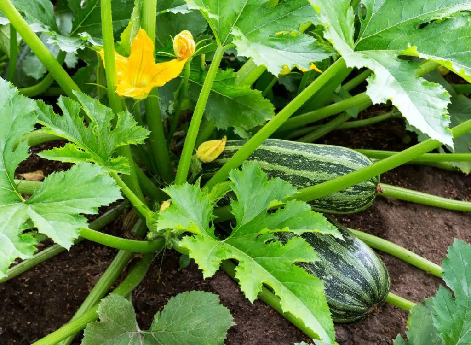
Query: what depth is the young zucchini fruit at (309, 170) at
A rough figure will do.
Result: 1139 mm.
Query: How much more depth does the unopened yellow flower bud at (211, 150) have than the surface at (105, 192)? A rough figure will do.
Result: 247 mm.
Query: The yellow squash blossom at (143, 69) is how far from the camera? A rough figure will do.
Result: 992 mm.
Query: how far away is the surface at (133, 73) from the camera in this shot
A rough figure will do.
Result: 994 mm.
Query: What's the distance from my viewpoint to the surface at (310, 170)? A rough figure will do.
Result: 1139 mm.
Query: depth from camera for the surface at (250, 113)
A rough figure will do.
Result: 1100 mm.
